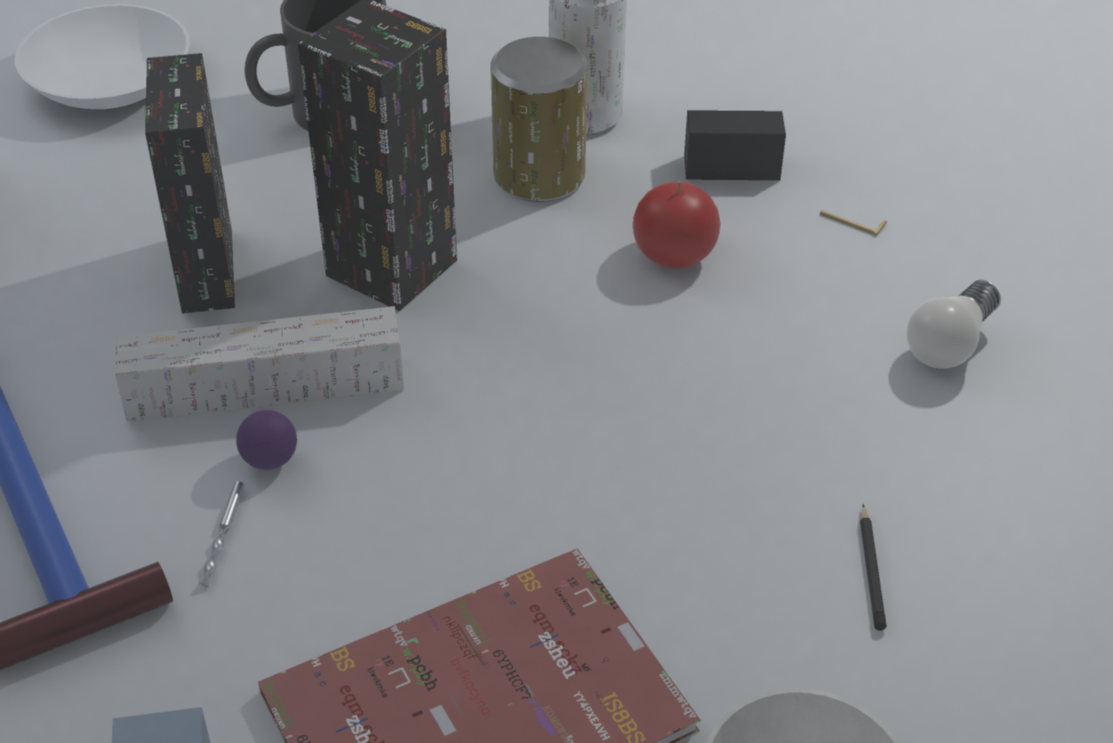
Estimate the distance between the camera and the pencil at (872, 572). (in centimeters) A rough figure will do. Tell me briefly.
Close to 103 cm.
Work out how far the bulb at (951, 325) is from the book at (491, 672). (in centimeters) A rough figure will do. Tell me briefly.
~41 cm
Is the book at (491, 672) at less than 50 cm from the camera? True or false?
false
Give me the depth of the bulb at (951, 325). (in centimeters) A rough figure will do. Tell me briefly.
Roughly 113 cm.
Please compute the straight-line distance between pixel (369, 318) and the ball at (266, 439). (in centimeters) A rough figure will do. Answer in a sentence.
It's about 12 cm.
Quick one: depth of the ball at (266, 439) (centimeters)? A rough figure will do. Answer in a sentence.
Its depth is about 107 cm.
